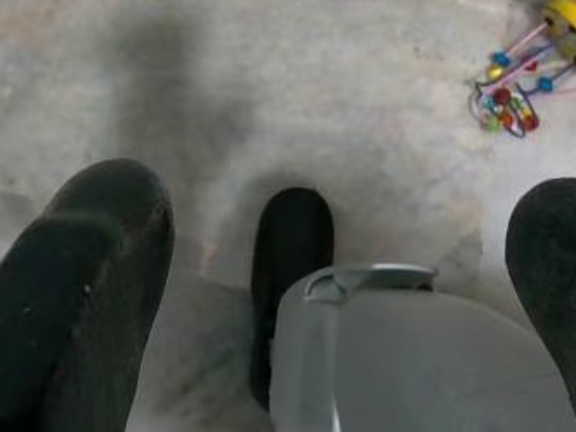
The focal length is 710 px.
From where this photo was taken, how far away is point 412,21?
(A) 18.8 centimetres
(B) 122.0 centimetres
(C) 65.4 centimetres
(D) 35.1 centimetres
C

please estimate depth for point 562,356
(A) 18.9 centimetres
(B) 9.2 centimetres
B

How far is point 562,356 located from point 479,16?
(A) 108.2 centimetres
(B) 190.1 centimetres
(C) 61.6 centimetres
C

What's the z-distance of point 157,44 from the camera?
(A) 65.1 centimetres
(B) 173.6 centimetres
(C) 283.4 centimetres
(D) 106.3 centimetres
A

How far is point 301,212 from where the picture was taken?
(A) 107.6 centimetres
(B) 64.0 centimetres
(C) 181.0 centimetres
B

